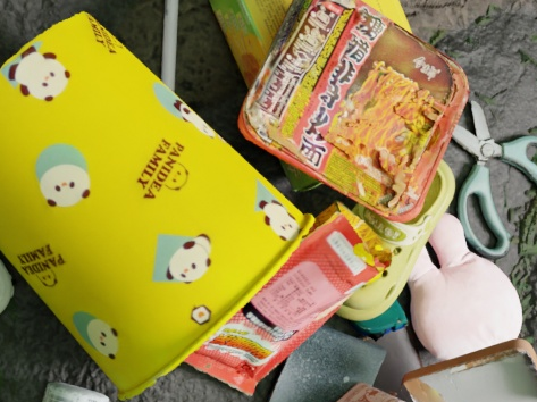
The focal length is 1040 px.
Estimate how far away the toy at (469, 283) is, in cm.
107.9
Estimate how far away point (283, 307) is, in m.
0.92
